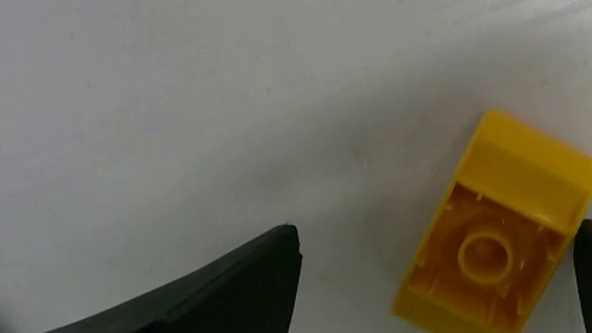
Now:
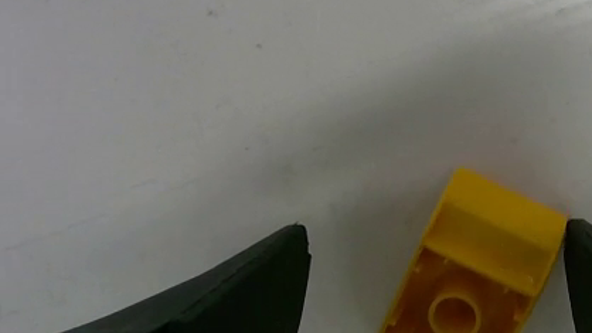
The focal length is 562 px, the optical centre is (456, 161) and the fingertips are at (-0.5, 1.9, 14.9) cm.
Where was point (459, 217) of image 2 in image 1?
[493, 153]
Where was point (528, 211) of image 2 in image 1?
[562, 153]
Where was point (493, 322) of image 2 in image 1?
[525, 263]
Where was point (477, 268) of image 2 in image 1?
[512, 205]
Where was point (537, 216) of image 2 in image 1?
[570, 158]
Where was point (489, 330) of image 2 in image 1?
[520, 271]
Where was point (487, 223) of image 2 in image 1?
[522, 160]
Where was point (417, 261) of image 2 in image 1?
[448, 198]
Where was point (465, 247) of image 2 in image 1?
[498, 183]
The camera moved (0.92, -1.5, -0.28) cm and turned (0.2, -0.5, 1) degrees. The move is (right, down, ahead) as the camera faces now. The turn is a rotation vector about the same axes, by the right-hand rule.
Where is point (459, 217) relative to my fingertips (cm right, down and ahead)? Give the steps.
Same point in image 1: (493, 153)
Lens distortion: small
Without the rotation = (493, 153) rotated by (-0.2, 0.5, -1) degrees = (498, 154)
Shift in y = 154 - 217 = -63 px
Pixels from centre = 154 - 161 = -7 px
Depth = (focal length * move down - pixels from centre * move ahead) / shift = (562 * (-1.5) - (-7) * (-0.28)) / (-63) = (-843 - 1.96) / (-63) = -844.96 / (-63) = 13.4 cm
Right of the camera = (x - centre x) * depth / focal length = (459 - 456) * 13.4 / 562 = 0.1 cm
Down from the camera = (y - centre y) * depth / focal length = (217 - 161) * 13.4 / 562 = 1.3 cm
Offset = (right, down, depth) - fingertips = (0.1, 1.3, 13.4) - (-0.5, 1.9, 14.9) = (0.6, -0.6, -1.5) cm
Between the fingers? maybe
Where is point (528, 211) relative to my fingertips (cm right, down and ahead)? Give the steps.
Same point in image 1: (562, 153)
Lens distortion: small
Without the rotation = (562, 153) rotated by (-0.2, 0.5, -1) degrees = (567, 153)
Shift in y = 153 - 211 = -58 px
Pixels from centre = 153 - 161 = -8 px
Depth = (focal length * move down - pixels from centre * move ahead) / shift = (562 * (-1.5) - (-8) * (-0.28)) / (-58) = (-843 - 2.24) / (-58) = -845.24 / (-58) = 14.6 cm
Right of the camera = (x - centre x) * depth / focal length = (528 - 456) * 14.6 / 562 = 1.9 cm
Down from the camera = (y - centre y) * depth / focal length = (211 - 161) * 14.6 / 562 = 1.3 cm
Offset = (right, down, depth) - fingertips = (1.9, 1.3, 14.6) - (-0.5, 1.9, 14.9) = (2.4, -0.6, -0.3) cm
Between the fingers? maybe
